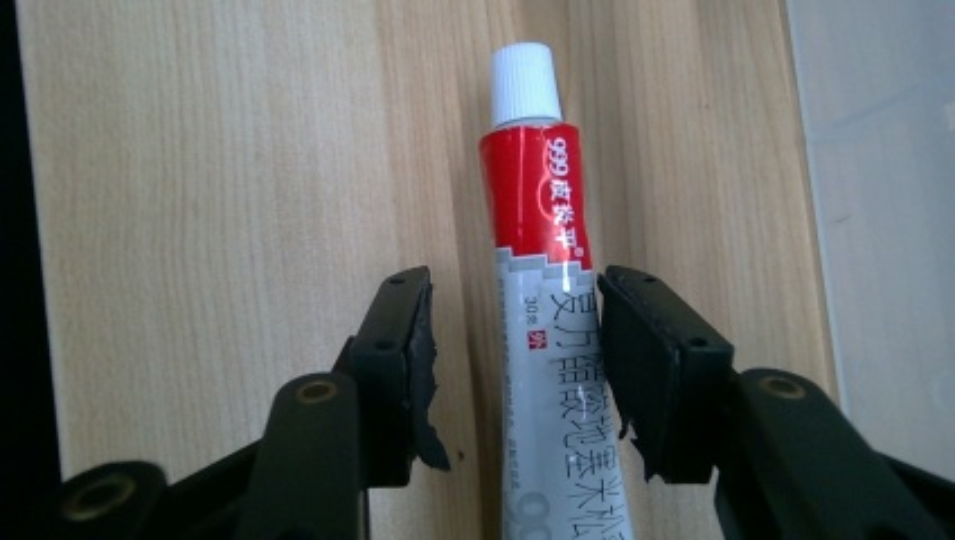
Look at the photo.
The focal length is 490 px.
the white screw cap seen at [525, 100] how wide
~0.013 m
